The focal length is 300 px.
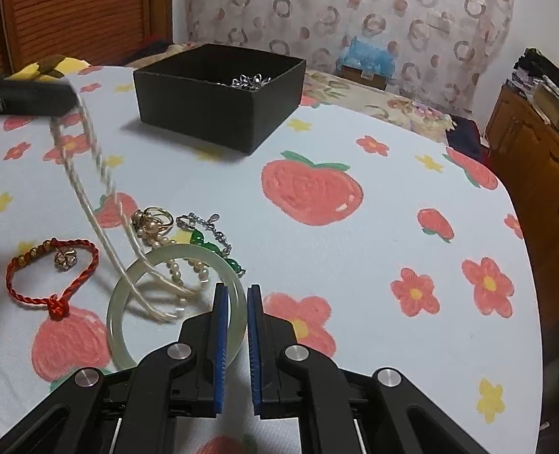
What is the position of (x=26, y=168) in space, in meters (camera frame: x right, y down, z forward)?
(-0.234, -0.055, 0.199)

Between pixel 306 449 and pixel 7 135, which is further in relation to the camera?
pixel 7 135

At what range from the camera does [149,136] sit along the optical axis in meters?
0.246

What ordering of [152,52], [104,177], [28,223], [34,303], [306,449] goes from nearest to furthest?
[306,449]
[34,303]
[28,223]
[104,177]
[152,52]

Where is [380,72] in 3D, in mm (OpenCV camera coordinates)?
(680, -972, 1649)

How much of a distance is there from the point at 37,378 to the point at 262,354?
0.123 m

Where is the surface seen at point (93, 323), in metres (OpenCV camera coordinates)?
(-0.095, 0.052, 0.127)

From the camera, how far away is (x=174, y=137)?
0.815ft

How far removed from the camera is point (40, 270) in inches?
5.45

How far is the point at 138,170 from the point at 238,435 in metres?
0.197

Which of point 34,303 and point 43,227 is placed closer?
point 34,303

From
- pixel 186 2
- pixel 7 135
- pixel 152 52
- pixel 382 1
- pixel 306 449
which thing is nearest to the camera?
pixel 306 449

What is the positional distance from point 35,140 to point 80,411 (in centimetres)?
31.7

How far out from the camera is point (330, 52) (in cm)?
178.6

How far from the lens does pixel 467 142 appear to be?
3.285 ft

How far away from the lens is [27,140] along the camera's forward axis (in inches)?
9.05

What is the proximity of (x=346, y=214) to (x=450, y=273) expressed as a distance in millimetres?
88

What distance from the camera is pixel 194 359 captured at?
0.246 feet

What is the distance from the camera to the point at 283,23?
1.713 metres

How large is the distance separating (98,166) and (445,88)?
2.113 meters

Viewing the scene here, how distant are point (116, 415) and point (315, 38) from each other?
2.172 metres

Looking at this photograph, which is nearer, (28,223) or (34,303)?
(34,303)

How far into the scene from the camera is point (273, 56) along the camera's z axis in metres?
0.288
